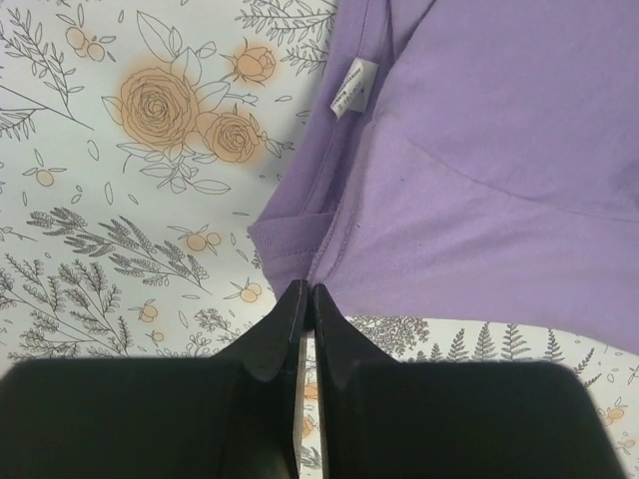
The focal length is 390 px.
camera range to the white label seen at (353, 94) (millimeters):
203
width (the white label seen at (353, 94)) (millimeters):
16
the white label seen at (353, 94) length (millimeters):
26
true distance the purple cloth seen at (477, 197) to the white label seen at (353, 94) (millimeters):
92
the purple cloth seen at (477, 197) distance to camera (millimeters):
224
